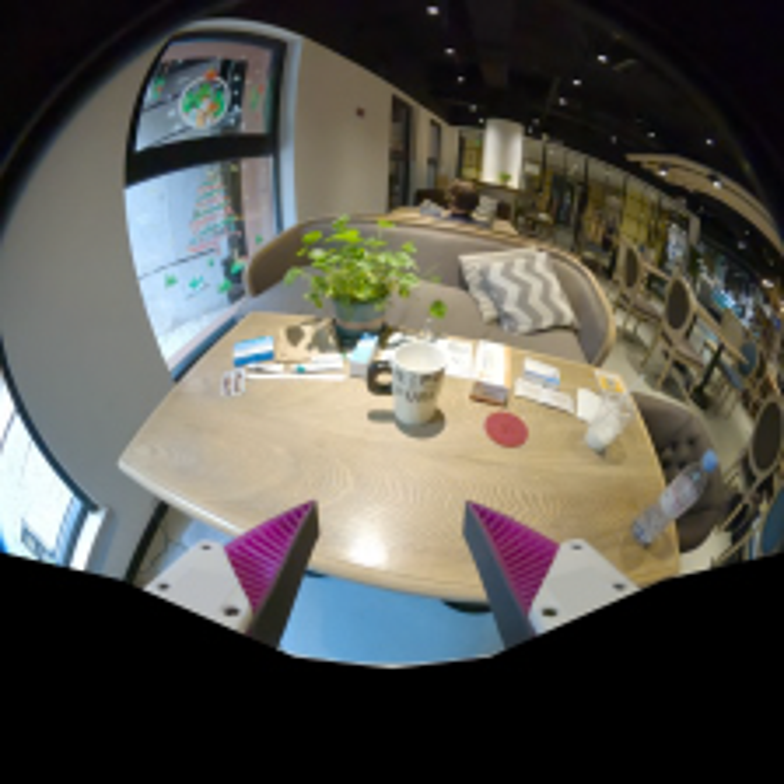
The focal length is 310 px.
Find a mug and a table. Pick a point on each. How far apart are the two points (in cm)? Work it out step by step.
Mug: pixel (418, 383), depth ≈ 48.8 cm
Table: pixel (246, 474), depth ≈ 46.0 cm
Difference across the image ≈ 32.5 cm
Depth difference = 48.8 - 46.0 = 2.8 cm
Total distance = √(difference across the image² + depth difference²) = √(32.5² + 2.8²) = 32.6 cm
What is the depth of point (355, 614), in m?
0.749
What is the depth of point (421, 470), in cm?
49.1
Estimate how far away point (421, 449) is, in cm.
52.3
